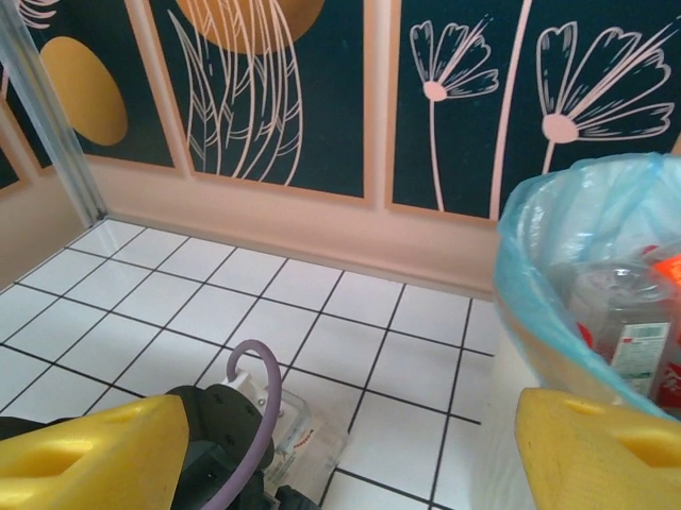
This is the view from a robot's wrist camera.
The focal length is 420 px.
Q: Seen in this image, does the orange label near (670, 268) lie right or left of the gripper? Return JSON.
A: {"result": "right"}
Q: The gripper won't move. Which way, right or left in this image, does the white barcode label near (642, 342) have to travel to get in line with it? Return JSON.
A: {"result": "left"}
